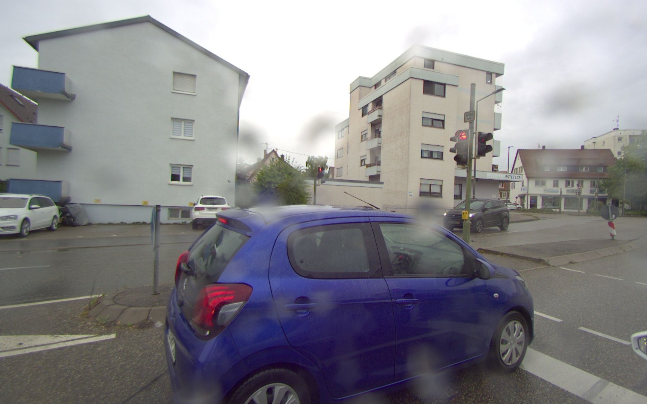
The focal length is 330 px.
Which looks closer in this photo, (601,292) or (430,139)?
(601,292)

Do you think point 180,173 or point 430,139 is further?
point 430,139

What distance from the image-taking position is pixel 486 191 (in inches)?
1362

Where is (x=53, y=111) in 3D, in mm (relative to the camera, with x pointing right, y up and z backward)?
(-14451, 4715, -17573)

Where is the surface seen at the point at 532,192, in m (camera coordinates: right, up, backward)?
(42.14, 2.37, -67.77)

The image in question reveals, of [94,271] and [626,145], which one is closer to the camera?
[94,271]

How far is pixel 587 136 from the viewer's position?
76195 millimetres

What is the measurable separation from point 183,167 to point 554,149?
77.2m

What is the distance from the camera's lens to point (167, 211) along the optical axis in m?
19.7

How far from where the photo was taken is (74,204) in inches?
681

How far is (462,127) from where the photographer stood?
7811 mm

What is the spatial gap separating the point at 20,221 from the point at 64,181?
285 inches

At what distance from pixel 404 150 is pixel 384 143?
11.9 feet

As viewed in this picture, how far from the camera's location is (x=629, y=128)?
66.9 metres

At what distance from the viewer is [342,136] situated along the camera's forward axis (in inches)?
1926

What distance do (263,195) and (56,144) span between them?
1056 cm

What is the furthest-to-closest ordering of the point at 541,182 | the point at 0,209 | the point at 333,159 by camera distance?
the point at 541,182 → the point at 333,159 → the point at 0,209

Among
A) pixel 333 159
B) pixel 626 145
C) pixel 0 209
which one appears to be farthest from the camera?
pixel 626 145

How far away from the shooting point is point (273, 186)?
17.7m

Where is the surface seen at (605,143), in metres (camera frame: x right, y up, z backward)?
(58.71, 12.27, -69.82)

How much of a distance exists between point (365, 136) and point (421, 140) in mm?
7953

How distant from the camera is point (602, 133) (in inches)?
2792

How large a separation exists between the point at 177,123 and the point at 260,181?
6.83m
